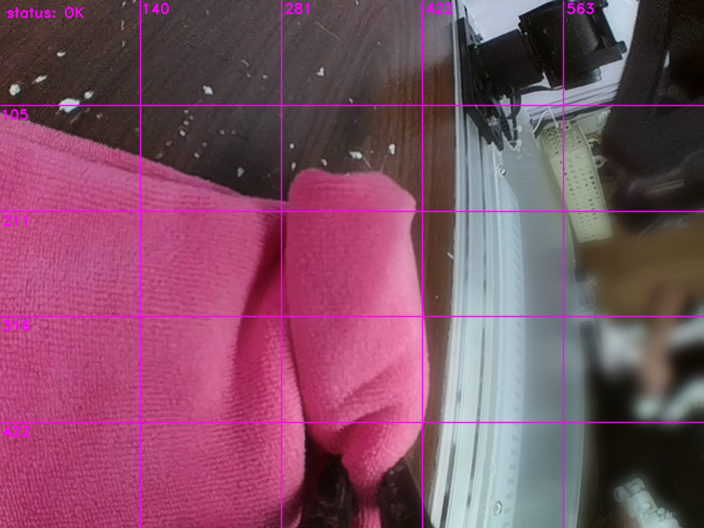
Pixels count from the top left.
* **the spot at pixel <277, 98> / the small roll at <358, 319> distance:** 90 mm.
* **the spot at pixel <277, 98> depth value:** 122 mm.
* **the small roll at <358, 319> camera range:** 82 mm.
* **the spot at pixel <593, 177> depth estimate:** 587 mm.
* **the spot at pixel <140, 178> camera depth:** 69 mm.
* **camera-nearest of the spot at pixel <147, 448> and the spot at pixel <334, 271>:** The spot at pixel <147, 448>.
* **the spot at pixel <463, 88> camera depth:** 297 mm.
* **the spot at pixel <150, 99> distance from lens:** 83 mm.
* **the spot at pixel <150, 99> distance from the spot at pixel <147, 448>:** 88 mm.
